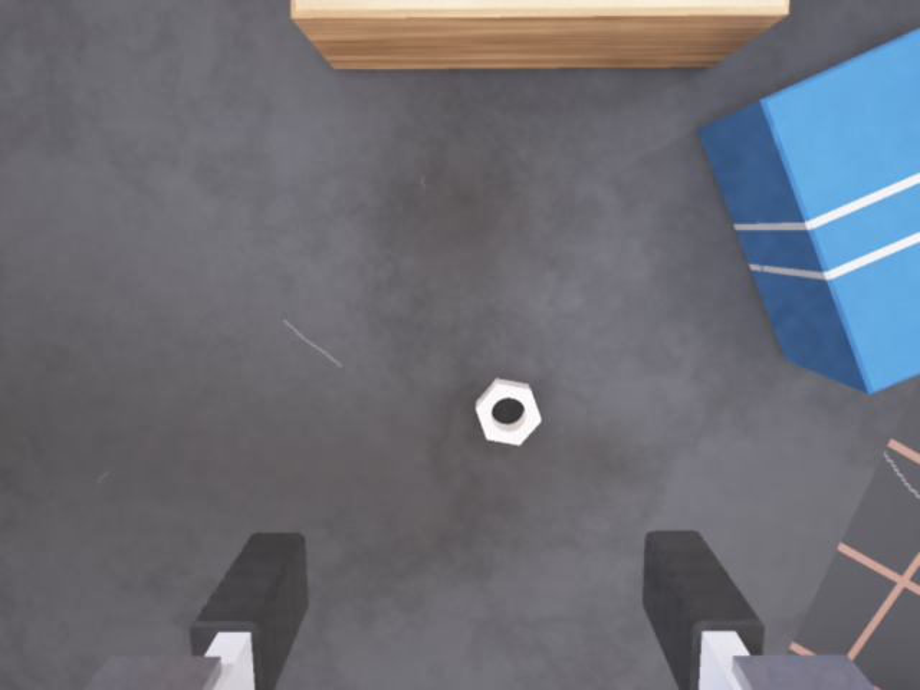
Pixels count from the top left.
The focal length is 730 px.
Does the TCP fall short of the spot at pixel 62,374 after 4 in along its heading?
nope
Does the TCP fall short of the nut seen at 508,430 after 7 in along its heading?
nope
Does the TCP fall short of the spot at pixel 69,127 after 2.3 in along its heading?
yep
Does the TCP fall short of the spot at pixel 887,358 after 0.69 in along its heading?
yep
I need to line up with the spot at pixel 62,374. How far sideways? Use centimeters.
12.1 cm left
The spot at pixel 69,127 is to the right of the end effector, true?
nope
